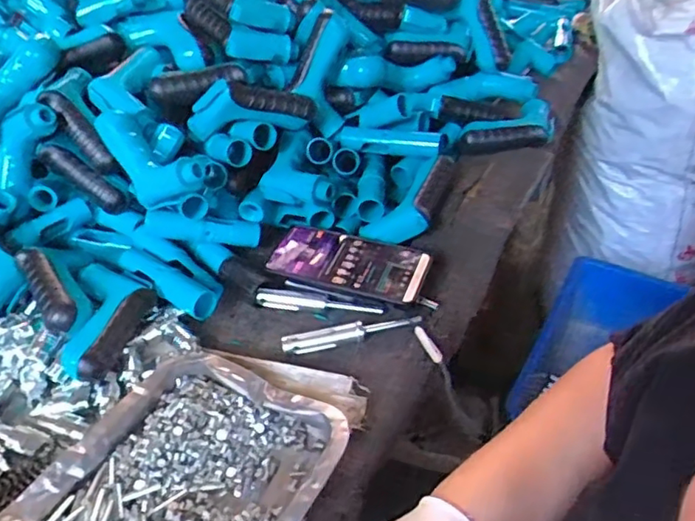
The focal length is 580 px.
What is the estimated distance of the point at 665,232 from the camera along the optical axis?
1.031 metres

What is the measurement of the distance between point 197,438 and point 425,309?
239mm

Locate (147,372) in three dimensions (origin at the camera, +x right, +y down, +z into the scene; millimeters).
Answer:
(-179, 100, 518)

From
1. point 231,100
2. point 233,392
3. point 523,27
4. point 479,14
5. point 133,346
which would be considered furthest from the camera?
point 523,27

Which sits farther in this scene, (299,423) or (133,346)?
(133,346)

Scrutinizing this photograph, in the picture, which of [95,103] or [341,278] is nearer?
[341,278]

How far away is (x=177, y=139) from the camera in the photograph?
0.640 metres

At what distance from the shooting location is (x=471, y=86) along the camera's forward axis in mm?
798

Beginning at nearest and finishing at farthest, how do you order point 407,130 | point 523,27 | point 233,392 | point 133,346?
point 233,392
point 133,346
point 407,130
point 523,27

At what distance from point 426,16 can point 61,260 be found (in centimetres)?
56.3

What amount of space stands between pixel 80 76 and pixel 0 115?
98 millimetres

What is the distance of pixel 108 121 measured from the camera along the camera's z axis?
1.972 ft

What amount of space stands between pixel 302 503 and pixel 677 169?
2.942 feet

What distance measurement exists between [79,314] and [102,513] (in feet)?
0.600

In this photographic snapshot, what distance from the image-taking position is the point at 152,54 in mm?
703

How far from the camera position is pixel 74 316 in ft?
1.673

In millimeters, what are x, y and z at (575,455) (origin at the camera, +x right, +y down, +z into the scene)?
(158, 135, 400)

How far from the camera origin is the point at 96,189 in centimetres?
65.3

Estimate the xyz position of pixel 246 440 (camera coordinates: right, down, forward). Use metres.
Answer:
(-0.079, 0.141, 0.451)

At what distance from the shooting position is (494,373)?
3.667ft

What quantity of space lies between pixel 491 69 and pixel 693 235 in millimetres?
538

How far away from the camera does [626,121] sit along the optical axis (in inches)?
38.12

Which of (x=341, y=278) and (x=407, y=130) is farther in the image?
(x=407, y=130)
